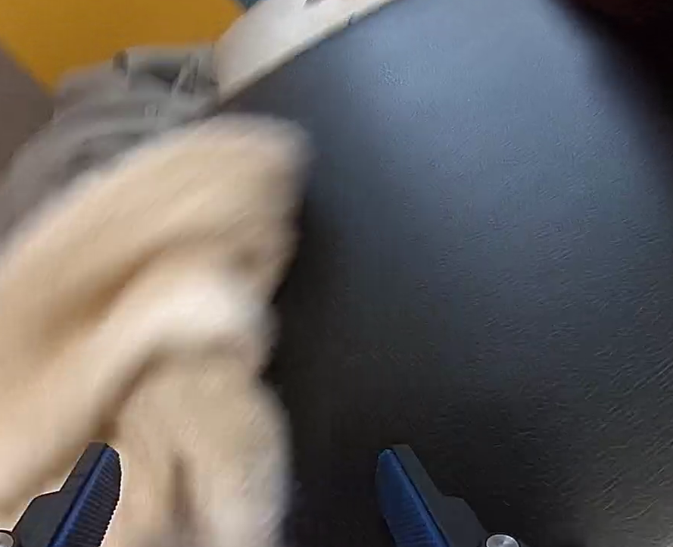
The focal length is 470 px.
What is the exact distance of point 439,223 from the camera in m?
0.146

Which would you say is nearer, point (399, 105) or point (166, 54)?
point (399, 105)

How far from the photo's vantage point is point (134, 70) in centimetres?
66.9

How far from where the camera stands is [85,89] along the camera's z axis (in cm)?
67.0

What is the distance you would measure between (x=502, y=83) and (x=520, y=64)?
15 millimetres

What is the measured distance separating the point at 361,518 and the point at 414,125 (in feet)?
0.459

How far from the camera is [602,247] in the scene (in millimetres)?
114

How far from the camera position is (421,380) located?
0.124 meters

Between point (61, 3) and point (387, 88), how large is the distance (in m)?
0.805

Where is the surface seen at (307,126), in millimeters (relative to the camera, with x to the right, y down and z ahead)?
(-12, -70, 216)

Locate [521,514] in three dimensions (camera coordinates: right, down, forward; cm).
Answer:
(4.6, 5.3, 9.3)

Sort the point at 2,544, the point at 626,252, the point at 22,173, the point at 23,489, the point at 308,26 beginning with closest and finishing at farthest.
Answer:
the point at 2,544, the point at 626,252, the point at 23,489, the point at 308,26, the point at 22,173

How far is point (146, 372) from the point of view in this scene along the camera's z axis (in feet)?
0.479

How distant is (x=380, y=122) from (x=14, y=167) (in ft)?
2.581

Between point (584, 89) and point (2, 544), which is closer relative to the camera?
point (2, 544)

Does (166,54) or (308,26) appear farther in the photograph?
(166,54)

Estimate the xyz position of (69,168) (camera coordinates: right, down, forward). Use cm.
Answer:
(-40.5, -17.5, 62.8)

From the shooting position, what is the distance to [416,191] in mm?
159

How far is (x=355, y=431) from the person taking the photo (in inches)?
4.94

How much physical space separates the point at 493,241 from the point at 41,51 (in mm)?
932

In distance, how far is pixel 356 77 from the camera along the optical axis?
0.718 ft

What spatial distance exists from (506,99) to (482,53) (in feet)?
0.119

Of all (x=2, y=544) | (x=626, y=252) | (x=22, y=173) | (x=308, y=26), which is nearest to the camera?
(x=2, y=544)
